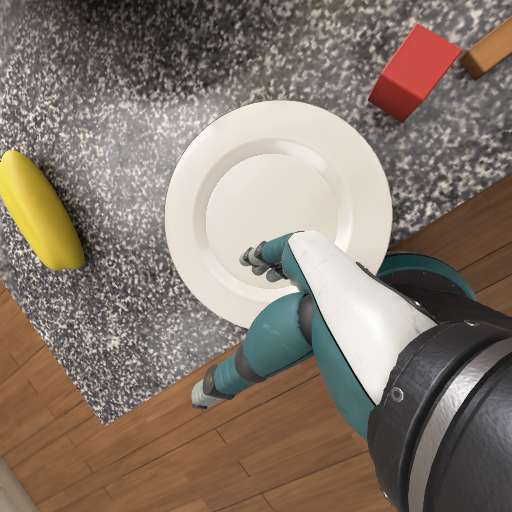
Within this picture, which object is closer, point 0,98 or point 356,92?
point 356,92

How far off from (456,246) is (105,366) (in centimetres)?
141.7

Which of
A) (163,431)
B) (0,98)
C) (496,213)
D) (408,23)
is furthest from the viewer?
(163,431)

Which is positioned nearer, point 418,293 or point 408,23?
point 408,23

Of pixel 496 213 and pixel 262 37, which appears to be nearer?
pixel 262 37

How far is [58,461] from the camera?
6.129 ft

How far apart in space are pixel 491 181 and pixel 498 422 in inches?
12.96

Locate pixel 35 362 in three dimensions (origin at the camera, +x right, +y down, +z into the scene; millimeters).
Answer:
(-1728, 835, 1768)

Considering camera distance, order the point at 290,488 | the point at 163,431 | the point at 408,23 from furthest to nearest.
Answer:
the point at 163,431
the point at 290,488
the point at 408,23

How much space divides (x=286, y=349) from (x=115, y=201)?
1.235ft

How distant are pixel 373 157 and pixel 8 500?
11.746ft

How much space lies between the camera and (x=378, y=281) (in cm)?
9.3

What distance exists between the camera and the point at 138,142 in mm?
338

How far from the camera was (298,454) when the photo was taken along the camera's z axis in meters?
1.397

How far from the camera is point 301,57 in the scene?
0.278 meters

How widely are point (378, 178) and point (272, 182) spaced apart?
12.7 cm

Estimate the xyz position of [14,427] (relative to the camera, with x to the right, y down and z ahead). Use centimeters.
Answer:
(-206.2, 146.5, 192.7)

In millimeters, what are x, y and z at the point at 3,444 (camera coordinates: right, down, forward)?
(-2226, 1662, 1989)

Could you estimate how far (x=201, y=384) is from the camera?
0.472 feet

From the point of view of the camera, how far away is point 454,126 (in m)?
0.256

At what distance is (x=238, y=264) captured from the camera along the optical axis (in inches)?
12.84

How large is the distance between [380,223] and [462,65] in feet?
0.617

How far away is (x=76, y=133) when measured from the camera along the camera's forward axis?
35.8 cm
